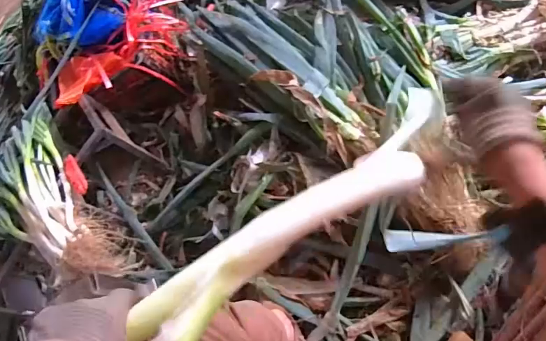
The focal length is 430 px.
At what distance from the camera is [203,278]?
310mm

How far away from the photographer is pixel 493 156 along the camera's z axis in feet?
1.089

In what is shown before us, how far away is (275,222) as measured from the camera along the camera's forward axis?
1.080 feet

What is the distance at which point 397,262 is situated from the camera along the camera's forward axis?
0.831 metres

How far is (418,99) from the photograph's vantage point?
0.419m

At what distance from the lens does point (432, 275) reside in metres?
0.772
